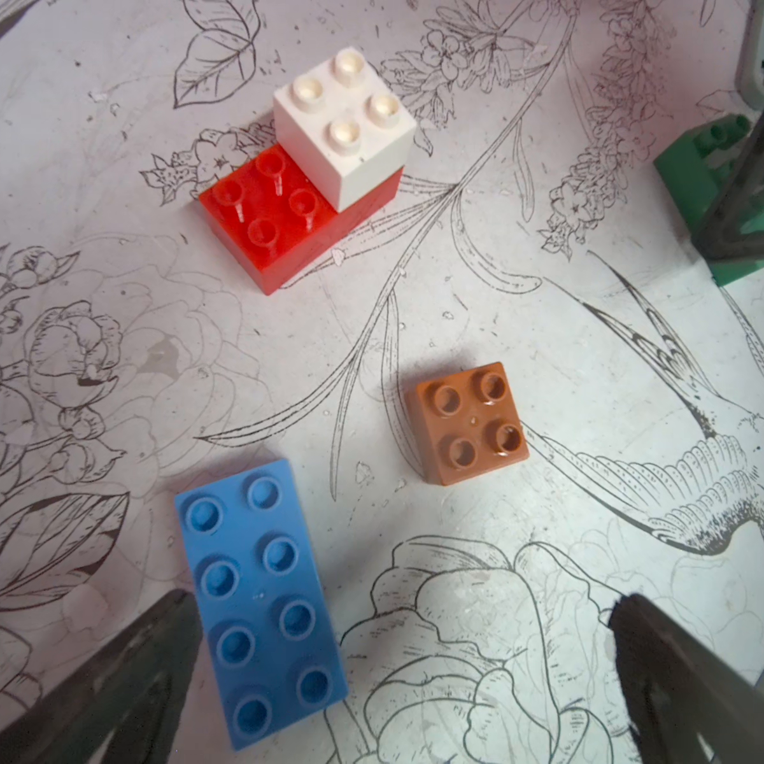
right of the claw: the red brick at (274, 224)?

no

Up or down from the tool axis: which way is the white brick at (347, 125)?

up

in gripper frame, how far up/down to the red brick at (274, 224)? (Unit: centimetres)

up by 6.6cm

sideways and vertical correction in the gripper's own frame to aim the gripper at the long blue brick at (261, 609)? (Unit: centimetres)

left by 4.1cm / down by 2.1cm

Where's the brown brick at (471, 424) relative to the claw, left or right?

right

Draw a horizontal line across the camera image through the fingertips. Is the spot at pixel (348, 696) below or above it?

below

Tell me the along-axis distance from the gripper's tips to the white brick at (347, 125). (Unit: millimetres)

84mm

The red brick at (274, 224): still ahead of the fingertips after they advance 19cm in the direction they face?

no

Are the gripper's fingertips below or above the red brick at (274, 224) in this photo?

below

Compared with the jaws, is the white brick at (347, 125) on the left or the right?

left

